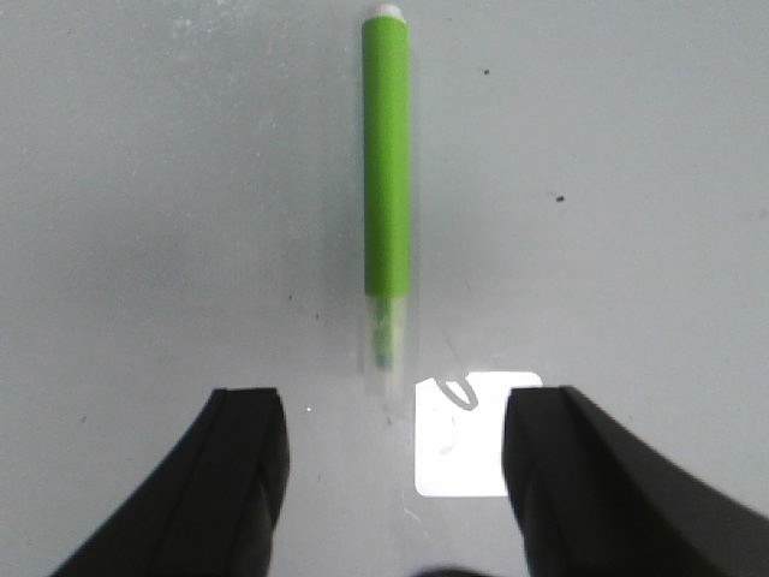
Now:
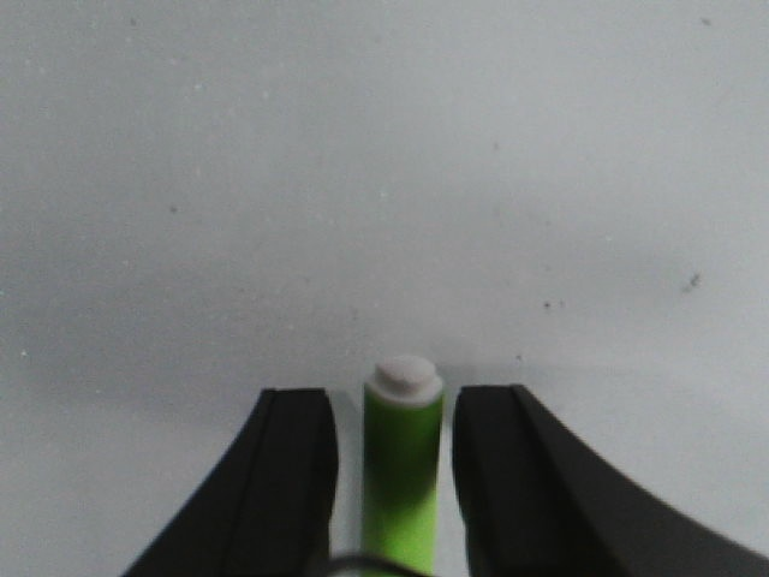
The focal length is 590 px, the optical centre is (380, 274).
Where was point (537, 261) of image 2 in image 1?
out of view
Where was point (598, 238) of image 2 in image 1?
out of view
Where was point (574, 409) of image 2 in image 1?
[483, 67]
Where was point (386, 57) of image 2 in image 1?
out of view
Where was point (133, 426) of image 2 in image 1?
[226, 84]
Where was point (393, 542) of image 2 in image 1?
[379, 130]
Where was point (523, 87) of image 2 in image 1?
out of view
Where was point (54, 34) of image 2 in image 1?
out of view
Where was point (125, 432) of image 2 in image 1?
[221, 88]
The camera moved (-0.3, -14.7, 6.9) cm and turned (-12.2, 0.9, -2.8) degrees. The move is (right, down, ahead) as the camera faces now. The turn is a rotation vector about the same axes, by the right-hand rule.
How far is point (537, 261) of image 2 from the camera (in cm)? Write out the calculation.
In image 1: out of view, so can't triangulate
Estimated depth: about 11.9 cm
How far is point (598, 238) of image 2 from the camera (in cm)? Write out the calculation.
In image 1: out of view, so can't triangulate
Estimated depth: about 11.8 cm
